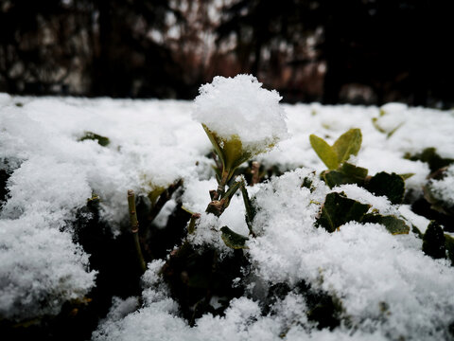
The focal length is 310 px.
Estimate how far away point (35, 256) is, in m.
0.187
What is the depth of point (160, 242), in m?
0.294
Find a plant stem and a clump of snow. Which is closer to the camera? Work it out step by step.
Plant stem: pixel (135, 228), depth ≈ 22.5 cm
Clump of snow: pixel (241, 111), depth ≈ 19.7 cm
Comparison: 19.7 < 22.5
Answer: clump of snow
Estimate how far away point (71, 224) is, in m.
0.225
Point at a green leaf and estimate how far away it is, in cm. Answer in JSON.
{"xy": [340, 211], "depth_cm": 21.5}
